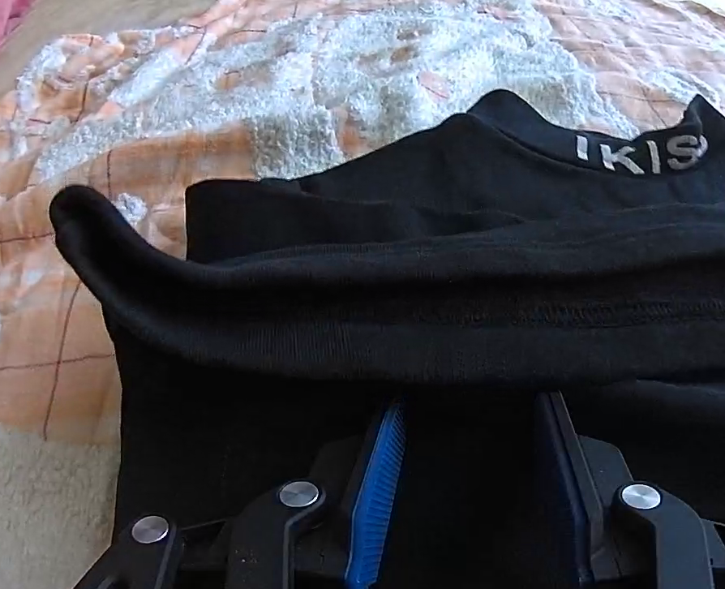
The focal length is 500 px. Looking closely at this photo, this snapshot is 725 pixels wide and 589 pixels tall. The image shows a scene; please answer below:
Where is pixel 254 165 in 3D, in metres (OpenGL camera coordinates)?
(-0.052, 0.059, -0.226)

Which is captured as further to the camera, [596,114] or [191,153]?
[596,114]

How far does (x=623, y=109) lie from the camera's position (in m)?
0.260

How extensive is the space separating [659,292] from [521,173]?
0.315 feet

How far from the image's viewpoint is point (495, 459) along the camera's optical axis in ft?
0.375

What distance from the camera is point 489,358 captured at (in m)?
0.113

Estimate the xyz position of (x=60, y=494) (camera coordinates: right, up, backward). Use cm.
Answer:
(-10.6, -6.6, -13.7)

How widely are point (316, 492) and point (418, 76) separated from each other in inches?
9.88

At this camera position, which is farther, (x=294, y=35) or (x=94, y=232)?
(x=294, y=35)

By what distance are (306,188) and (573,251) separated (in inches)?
4.51

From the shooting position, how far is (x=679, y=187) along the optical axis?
201 mm

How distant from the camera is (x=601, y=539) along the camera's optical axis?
63mm

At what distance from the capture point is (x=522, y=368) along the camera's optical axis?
0.113 metres

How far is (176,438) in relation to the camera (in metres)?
0.128

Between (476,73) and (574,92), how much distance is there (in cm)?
6.2

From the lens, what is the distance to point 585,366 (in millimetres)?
115

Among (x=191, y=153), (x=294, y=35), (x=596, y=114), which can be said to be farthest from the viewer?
(x=294, y=35)

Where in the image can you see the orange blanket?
[23, 349]
